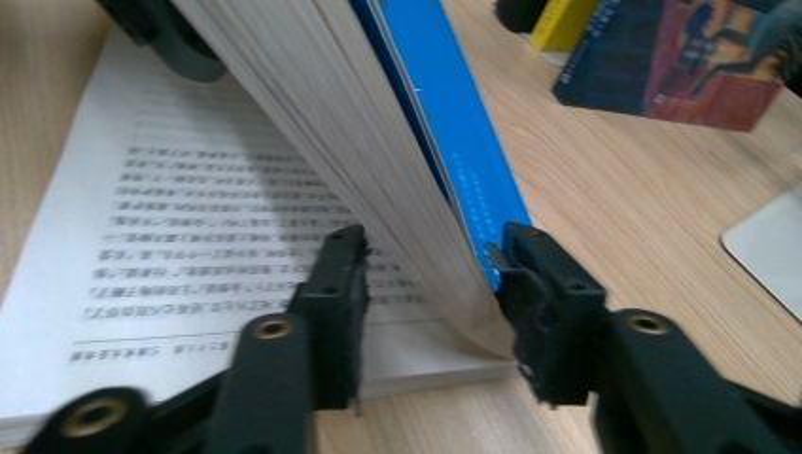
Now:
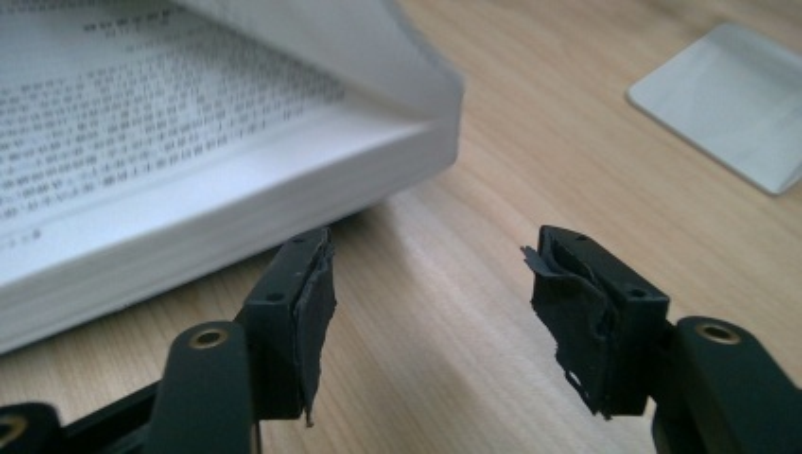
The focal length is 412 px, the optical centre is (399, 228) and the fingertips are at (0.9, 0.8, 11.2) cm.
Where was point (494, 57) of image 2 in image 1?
[602, 177]
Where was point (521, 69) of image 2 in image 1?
[626, 193]
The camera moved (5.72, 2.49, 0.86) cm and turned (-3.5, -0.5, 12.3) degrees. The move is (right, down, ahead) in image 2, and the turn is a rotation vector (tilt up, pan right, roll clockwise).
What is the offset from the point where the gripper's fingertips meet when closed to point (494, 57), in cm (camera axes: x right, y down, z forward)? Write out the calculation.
Match in image 1: (602, 177)
Lens distortion: small
Corrected for the turn = (602, 177) rotated by (3.5, 0.5, -12.3) degrees = (591, 108)
Disparity in x = 591 - 494 = 97 px
Pixels from centre = 591 - 399 = 192 px
Depth = (focal length × move right - pixels from centre × move ahead) / disparity = (412 × 5.72 - 192 × 0.86) / 97 = (2356.64 - 165.12) / 97 = 2191.52 / 97 = 22.6 cm
Right of the camera = (x - centre x) × depth / focal length = (494 - 399) × 22.6 / 412 = 5.2 cm
Down from the camera = (y - centre y) × depth / focal length = (57 - 228) × 22.6 / 412 = -9.4 cm
Offset = (right, down, depth) - fingertips = (5.2, -9.4, 22.6) - (0.9, 0.8, 11.2) = (4.3, -10.2, 11.4) cm
If I closed now, would that point be between the fingertips? no
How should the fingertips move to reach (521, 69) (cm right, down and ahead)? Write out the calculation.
Match in image 1: (626, 193)
Lens distortion: small
Corrected for the turn = (626, 193) rotated by (3.5, 0.5, -12.3) degrees = (618, 119)
Disparity in x = 618 - 521 = 97 px
Pixels from centre = 618 - 399 = 219 px
Depth = (focal length × move right - pixels from centre × move ahead) / disparity = (412 × 5.72 - 219 × 0.86) / 97 = (2356.64 - 188.34) / 97 = 2168.3 / 97 = 22.4 cm
Right of the camera = (x - centre x) × depth / focal length = (521 - 399) × 22.4 / 412 = 6.6 cm
Down from the camera = (y - centre y) × depth / focal length = (69 - 228) × 22.4 / 412 = -8.6 cm
Offset = (right, down, depth) - fingertips = (6.6, -8.6, 22.4) - (0.9, 0.8, 11.2) = (5.7, -9.4, 11.2) cm
If I closed now, would that point be between the fingertips? no
